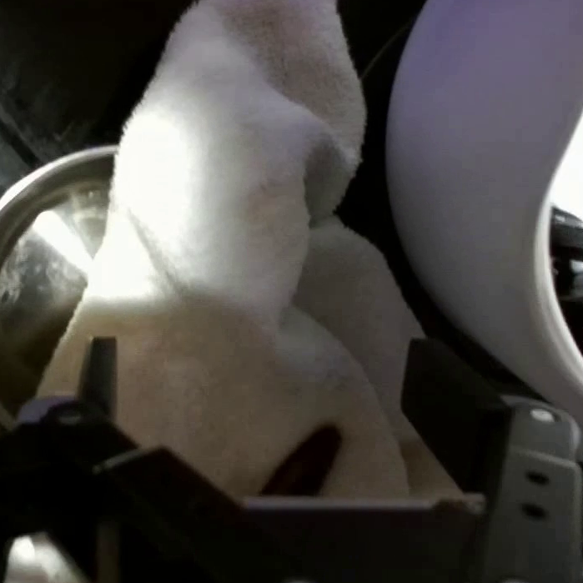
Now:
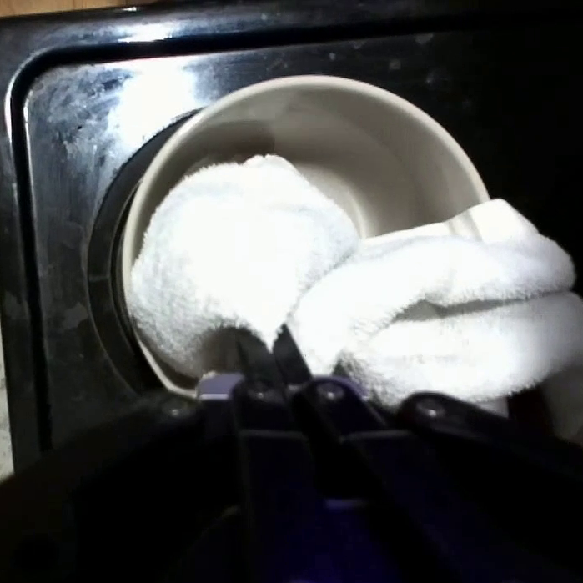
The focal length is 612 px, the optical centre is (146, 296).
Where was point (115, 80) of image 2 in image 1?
out of view
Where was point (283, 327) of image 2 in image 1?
moved
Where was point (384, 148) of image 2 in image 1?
out of view
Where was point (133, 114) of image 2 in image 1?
out of view
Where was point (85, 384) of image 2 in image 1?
out of view
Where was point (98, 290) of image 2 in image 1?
out of view
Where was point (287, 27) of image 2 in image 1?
out of view
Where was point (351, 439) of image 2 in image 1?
on the gripper
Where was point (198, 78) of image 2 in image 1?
out of view
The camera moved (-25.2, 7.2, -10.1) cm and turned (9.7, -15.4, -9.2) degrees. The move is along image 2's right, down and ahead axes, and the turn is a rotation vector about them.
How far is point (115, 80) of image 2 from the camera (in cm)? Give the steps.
Match in image 1: out of view, so can't triangulate
Depth ≈ 33.9 cm
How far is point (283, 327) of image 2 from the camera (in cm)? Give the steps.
Match in image 1: it moved, so can't triangulate
Depth ≈ 16.2 cm
